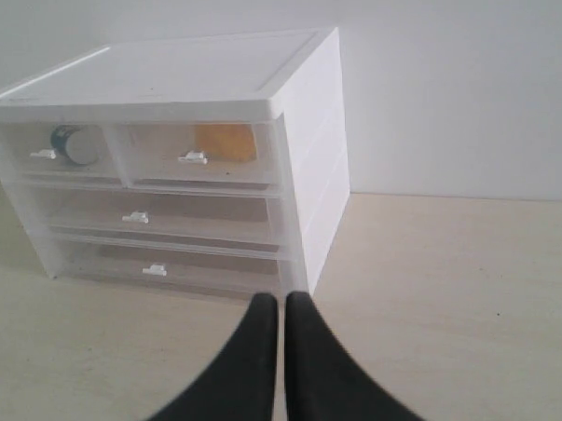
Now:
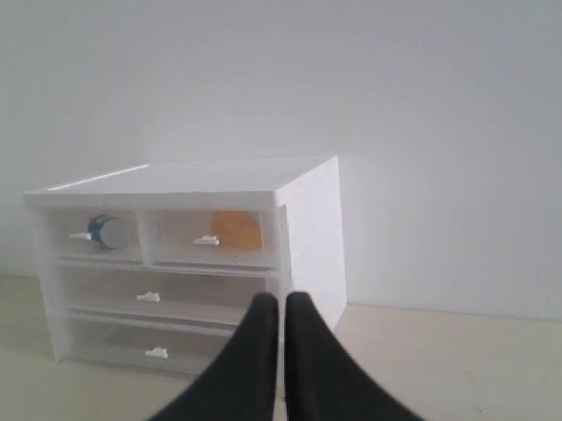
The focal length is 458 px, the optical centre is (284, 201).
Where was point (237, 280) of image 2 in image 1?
[233, 199]
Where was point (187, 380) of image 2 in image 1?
[191, 293]
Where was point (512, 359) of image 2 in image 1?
[527, 251]
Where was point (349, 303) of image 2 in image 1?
[353, 192]
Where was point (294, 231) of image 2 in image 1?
[294, 138]
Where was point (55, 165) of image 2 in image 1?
[1, 50]
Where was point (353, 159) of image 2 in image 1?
[357, 31]
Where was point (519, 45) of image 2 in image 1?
out of view
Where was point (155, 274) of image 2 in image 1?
[138, 192]
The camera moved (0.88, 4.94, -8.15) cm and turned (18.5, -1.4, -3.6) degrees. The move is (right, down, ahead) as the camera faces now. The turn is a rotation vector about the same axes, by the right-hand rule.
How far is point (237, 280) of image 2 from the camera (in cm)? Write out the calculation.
In image 1: (233, 199)
Lens distortion: small
With the camera's turn undone = (233, 199) rotated by (-18.5, 1.4, 3.6) degrees = (237, 349)
Shift in y = 349 - 280 = 69 px
Pixels from centre = 349 - 201 = 148 px
Depth = (focal length * move down - pixels from centre * move ahead) / shift = (458 * 4.94 - 148 * (-8.15)) / 69 = (2262.52 - (-1206.2)) / 69 = 3468.72 / 69 = 50.3 cm
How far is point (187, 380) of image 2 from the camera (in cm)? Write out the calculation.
In image 1: (191, 293)
Lens distortion: small
With the camera's turn undone = (191, 293) rotated by (-18.5, 1.4, 3.6) degrees = (180, 456)
Shift in y = 456 - 380 = 76 px
Pixels from centre = 456 - 201 = 255 px
Depth = (focal length * move down - pixels from centre * move ahead) / shift = (458 * 4.94 - 255 * (-8.15)) / 76 = (2262.52 - (-2078.25)) / 76 = 4340.77 / 76 = 57.1 cm
